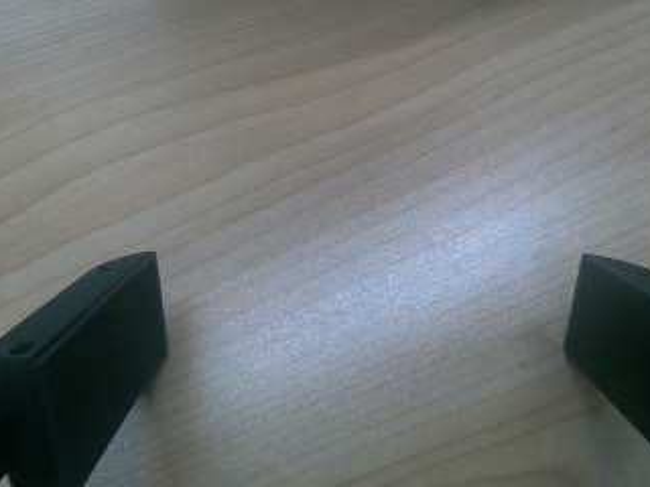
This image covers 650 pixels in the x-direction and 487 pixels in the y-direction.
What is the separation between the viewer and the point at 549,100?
6.1cm

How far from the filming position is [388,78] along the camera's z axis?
0.064m

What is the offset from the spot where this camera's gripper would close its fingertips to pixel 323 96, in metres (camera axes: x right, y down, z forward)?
(-0.010, -0.028, -0.051)

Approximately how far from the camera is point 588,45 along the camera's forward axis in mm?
67

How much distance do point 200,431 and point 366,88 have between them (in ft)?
0.159

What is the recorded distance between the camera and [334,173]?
56 millimetres

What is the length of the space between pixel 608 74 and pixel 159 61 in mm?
66

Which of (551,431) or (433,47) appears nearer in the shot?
(551,431)

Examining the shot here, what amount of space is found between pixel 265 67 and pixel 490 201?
0.037 m

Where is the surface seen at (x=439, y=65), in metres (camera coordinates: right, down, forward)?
(0.017, -0.026, 0.065)

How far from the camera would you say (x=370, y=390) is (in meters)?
0.044

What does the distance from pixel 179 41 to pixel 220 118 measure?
1.8cm

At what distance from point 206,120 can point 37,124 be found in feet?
0.076

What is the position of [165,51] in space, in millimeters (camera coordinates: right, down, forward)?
(-24, -29, 67)

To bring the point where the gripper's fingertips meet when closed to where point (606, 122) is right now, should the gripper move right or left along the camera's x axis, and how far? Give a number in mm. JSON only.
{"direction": "right", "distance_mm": 28}

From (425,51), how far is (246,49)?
2.7cm

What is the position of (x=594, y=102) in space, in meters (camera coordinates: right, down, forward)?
(0.038, -0.020, 0.061)

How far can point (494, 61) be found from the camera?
6.5 centimetres

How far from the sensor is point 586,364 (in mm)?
40

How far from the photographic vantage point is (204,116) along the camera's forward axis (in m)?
0.061

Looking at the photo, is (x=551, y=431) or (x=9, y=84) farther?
(x=9, y=84)

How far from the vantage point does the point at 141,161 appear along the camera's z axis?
2.24 inches

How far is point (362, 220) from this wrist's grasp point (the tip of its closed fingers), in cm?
6.2
